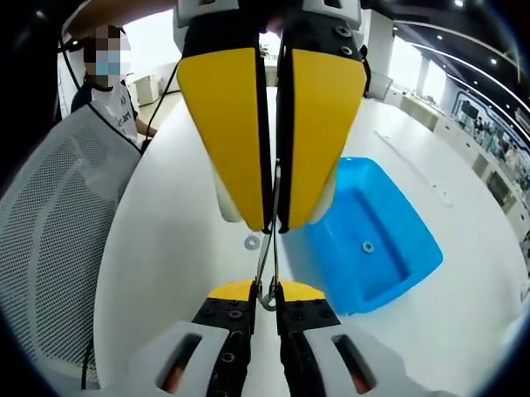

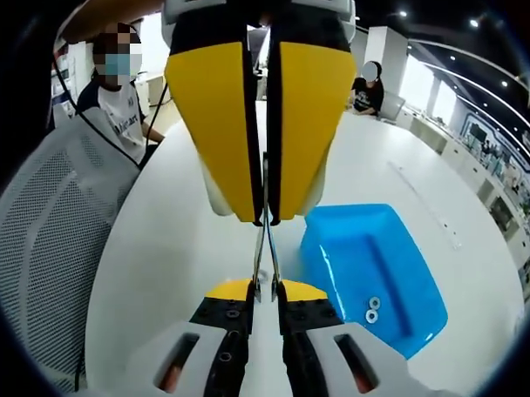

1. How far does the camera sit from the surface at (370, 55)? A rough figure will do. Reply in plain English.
I'd say 256 cm.
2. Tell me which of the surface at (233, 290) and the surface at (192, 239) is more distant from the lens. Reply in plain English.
The surface at (192, 239) is farther.
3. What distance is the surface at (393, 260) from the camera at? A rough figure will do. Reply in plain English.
Its depth is about 17 cm.
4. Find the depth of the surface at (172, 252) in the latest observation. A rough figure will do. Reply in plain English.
It's about 18 cm away.
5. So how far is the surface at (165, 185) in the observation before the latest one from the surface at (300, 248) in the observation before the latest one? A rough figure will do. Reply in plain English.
Around 20 cm, point to point.
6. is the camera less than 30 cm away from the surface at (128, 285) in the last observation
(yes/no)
yes
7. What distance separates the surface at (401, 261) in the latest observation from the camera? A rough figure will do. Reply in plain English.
16 cm or so.
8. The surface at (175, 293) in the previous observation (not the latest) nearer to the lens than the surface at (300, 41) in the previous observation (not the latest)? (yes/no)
no
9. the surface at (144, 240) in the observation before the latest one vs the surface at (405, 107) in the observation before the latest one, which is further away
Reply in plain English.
the surface at (405, 107) in the observation before the latest one
